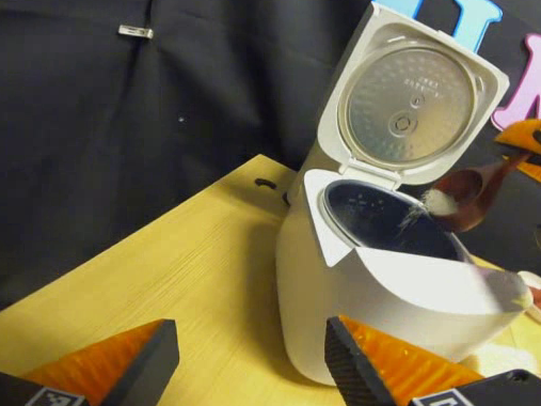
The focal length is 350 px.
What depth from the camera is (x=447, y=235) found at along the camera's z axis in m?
0.431

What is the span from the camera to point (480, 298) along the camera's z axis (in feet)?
0.799

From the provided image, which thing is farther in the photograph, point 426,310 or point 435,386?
point 426,310

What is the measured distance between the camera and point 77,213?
818 millimetres

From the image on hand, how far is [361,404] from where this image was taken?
0.098 m

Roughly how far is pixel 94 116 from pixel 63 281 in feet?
1.835

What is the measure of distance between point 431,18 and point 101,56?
31.22 inches

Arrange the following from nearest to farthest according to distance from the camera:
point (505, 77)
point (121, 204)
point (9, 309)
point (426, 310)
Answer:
point (426, 310), point (9, 309), point (505, 77), point (121, 204)

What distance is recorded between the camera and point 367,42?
0.360 metres

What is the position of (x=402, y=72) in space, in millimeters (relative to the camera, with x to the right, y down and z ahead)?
(177, -189, 393)

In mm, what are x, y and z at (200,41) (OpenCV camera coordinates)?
(-173, -458, 753)

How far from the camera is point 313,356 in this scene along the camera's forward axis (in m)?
0.291

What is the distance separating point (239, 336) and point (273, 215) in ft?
0.995

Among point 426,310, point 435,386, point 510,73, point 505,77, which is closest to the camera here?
point 435,386

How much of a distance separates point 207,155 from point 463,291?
79.8 cm

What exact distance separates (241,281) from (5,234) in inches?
24.12

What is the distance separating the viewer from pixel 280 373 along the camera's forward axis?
32.8 cm

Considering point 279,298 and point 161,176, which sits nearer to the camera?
point 279,298

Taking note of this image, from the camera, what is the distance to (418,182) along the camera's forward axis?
51.4 cm

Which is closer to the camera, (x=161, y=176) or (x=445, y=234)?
(x=445, y=234)

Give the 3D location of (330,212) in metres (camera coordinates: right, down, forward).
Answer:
(0.066, 0.012, 0.371)

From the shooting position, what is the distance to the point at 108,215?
87.9 cm

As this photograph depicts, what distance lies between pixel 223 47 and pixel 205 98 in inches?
6.29
